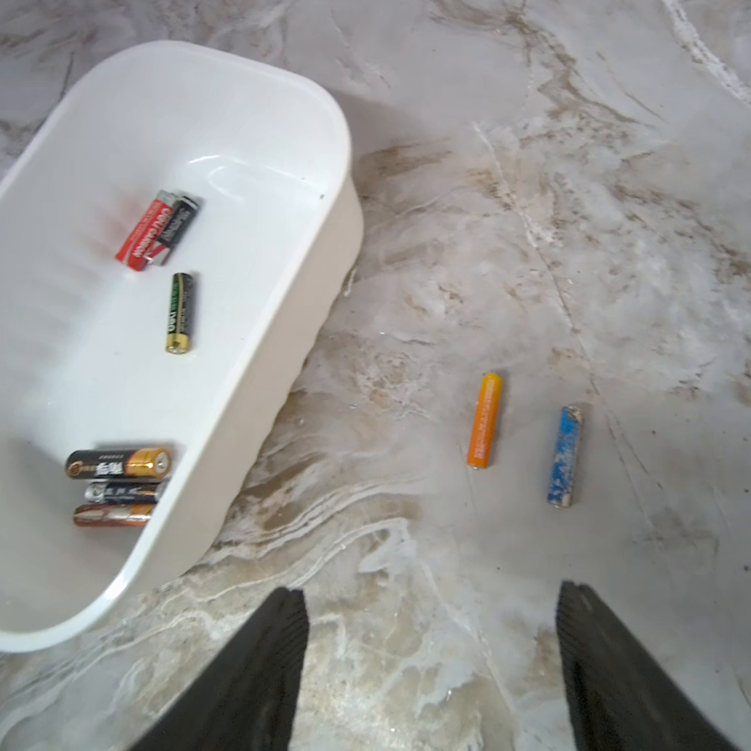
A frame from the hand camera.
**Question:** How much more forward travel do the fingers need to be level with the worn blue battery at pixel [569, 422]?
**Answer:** 11 cm

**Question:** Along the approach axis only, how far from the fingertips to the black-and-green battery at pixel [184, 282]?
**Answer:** 18 cm

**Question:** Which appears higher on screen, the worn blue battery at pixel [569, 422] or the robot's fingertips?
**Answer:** the worn blue battery at pixel [569, 422]

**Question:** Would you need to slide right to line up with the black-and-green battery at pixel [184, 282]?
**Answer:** no

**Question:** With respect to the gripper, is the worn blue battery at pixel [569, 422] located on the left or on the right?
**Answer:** right

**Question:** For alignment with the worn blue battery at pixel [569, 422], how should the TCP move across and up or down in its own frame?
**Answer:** right: 6 cm and down: 3 cm

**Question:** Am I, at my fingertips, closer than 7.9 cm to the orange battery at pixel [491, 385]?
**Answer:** no

